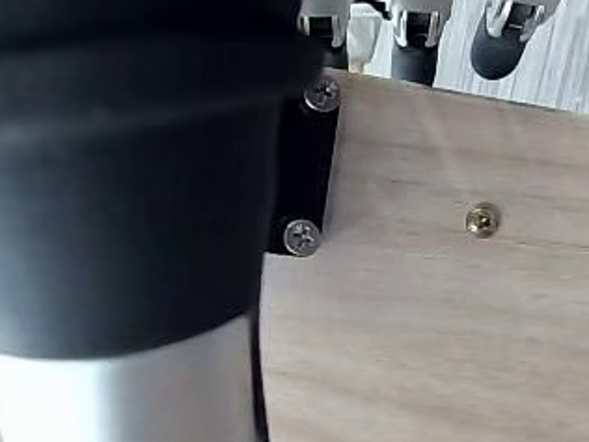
(1) From where the camera stands, is pixel (548, 125) or pixel (140, 181) closer?
Solution: Pixel (140, 181)
(2) camera to pixel (315, 45) distance pls
A rough figure will do.
Solution: 0.06 m
(3) How far does pixel (233, 413) lie from the point of view of this shot? A rough figure will do.
Solution: 0.06 m
(4) depth from camera for pixel (194, 159)
A rough figure will do.
Solution: 0.05 m
(5) How far into the scene is pixel (213, 140), counting from the camera? A rough figure will do.
Solution: 0.05 m
